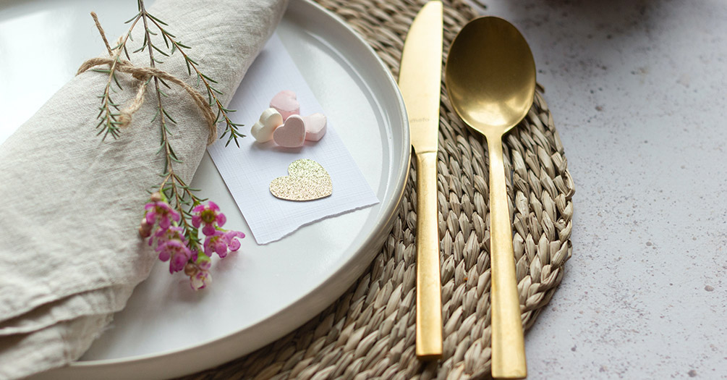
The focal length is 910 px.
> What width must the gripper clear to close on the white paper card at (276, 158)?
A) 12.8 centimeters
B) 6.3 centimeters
B)
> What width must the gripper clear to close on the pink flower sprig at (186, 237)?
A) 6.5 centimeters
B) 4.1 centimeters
B)
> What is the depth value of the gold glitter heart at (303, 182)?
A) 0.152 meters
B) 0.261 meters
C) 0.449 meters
C)
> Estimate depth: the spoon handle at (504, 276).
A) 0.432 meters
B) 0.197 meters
A)
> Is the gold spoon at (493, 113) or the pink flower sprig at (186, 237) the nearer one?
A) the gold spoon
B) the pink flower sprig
B)
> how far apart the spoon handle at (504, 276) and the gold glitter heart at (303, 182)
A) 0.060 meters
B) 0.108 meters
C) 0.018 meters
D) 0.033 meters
B)
